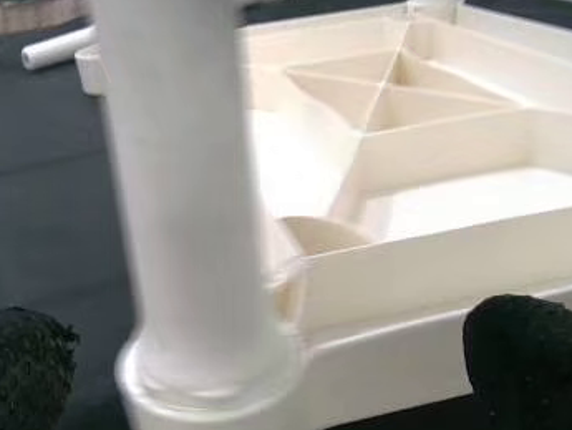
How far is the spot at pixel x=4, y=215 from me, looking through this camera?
15.9 inches

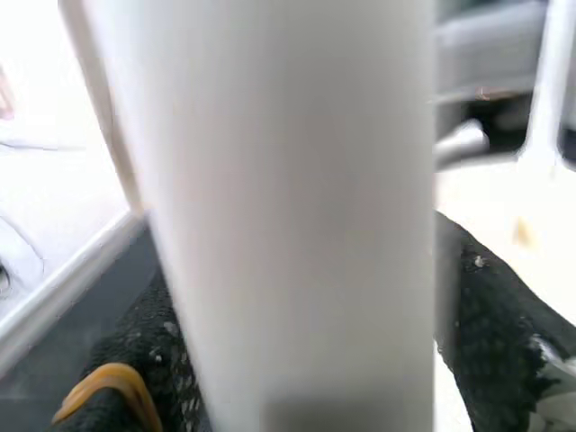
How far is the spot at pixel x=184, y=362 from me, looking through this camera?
2.4 inches

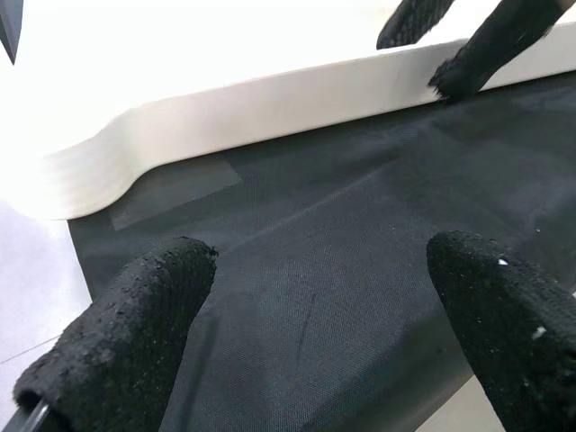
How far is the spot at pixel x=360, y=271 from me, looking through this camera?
5.5 inches

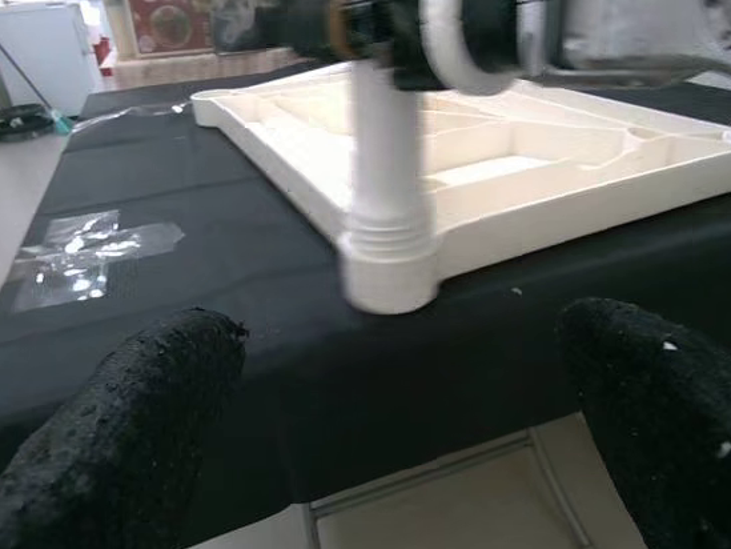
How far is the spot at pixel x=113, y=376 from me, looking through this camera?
2.7 inches

